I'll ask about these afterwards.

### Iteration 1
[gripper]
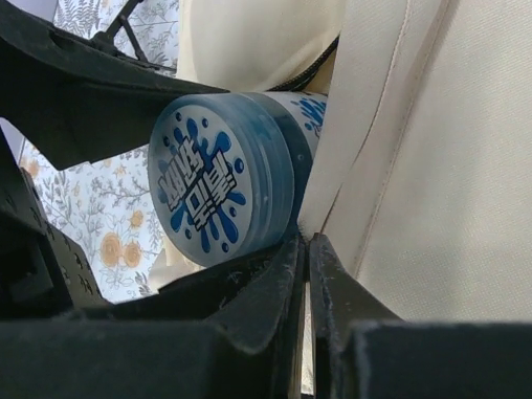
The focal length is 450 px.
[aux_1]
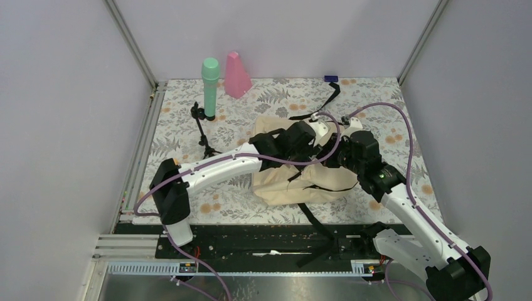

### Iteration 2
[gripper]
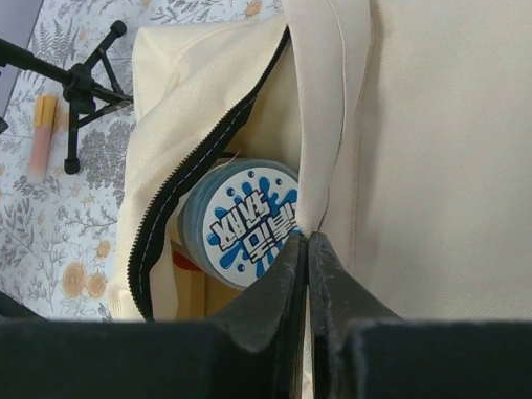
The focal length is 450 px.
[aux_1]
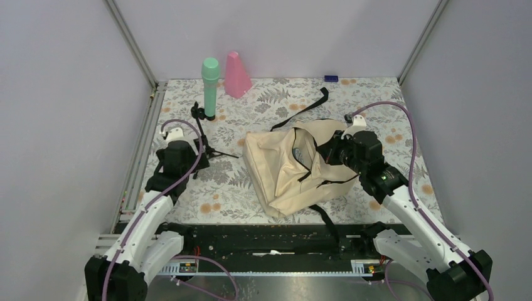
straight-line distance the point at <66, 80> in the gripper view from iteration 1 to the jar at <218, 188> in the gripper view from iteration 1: 2.2 inches
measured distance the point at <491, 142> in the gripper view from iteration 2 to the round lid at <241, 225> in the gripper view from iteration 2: 4.7 inches
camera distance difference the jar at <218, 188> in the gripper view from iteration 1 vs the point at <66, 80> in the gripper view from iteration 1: 0.9 inches
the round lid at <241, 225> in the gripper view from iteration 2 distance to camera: 8.5 inches
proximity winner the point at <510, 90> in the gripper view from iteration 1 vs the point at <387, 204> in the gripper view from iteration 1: the point at <510, 90> in the gripper view from iteration 1
